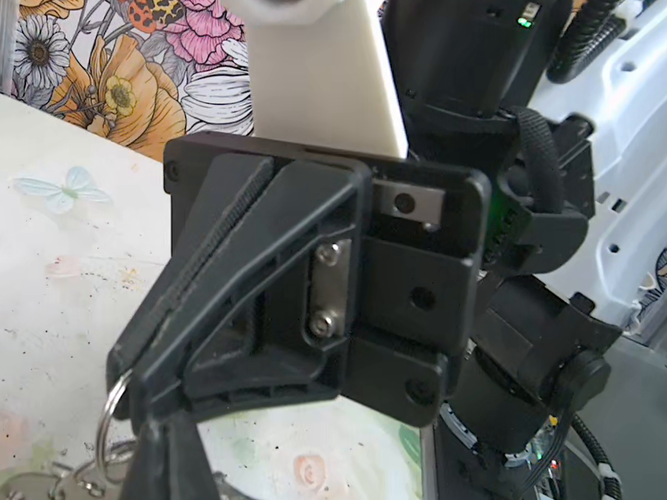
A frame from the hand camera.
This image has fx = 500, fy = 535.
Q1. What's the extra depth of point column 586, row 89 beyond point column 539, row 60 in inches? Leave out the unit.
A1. 2.6

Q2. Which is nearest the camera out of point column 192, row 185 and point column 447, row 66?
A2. point column 192, row 185

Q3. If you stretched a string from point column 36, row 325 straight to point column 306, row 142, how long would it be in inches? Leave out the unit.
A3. 12.8

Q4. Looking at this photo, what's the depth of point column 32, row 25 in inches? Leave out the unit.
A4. 27.8

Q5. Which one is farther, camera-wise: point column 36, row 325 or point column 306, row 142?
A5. point column 36, row 325

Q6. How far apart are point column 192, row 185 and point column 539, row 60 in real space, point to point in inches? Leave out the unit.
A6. 5.9

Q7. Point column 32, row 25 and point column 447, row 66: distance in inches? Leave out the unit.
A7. 30.8

